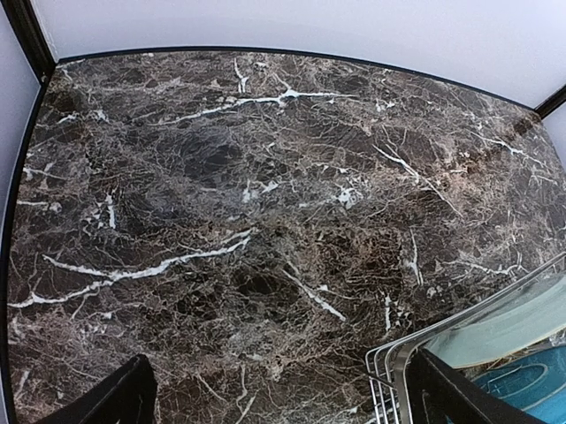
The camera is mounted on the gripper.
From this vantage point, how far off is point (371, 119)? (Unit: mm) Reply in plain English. Point (371, 119) sits 408 mm from the camera.
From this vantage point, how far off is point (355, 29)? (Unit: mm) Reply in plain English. Point (355, 29) sits 421 mm from the camera.
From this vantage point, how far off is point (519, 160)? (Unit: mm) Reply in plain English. Point (519, 160) sits 478 mm from the camera.
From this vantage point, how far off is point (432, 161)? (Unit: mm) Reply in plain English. Point (432, 161) sits 407 mm from the camera.
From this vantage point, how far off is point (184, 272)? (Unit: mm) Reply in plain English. Point (184, 272) sits 286 mm from the camera.
